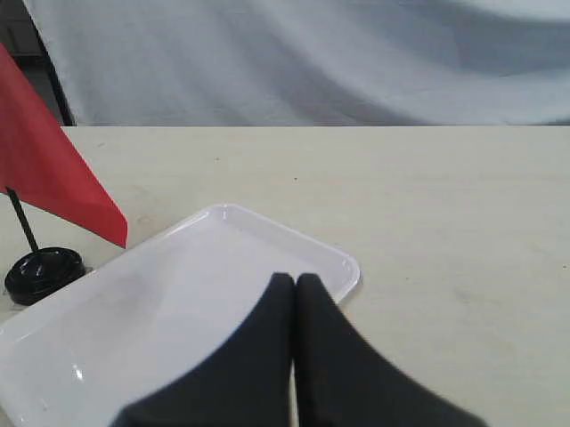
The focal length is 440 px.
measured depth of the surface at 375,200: 51.6 cm
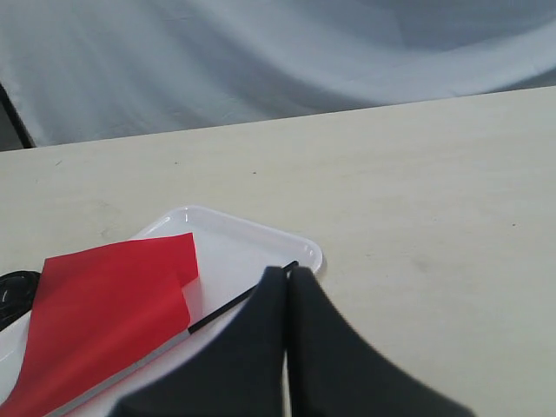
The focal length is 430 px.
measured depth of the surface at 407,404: 5.5 cm
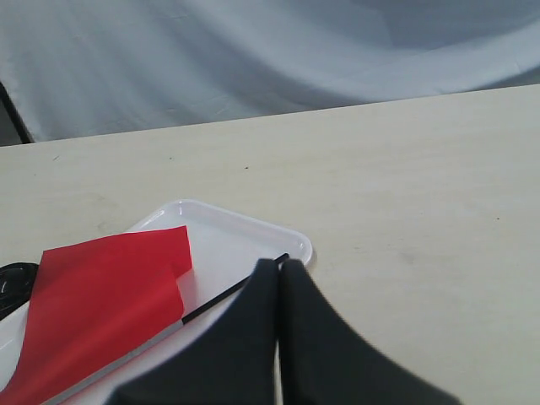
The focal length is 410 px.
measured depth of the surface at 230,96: 119.9 cm
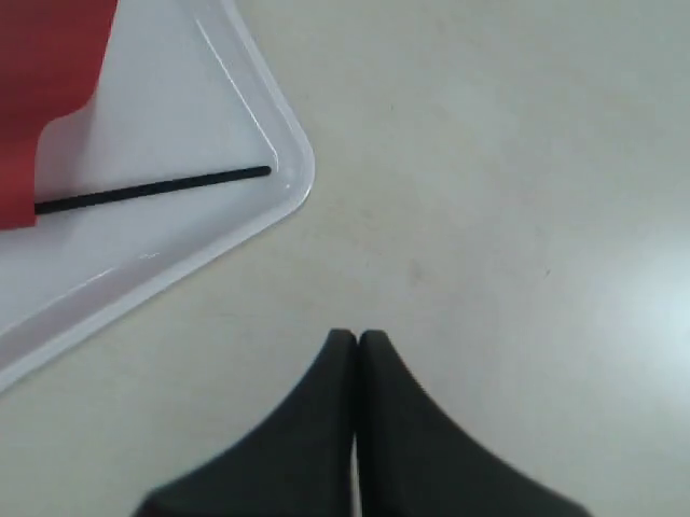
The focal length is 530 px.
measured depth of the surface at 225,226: 29.2 cm
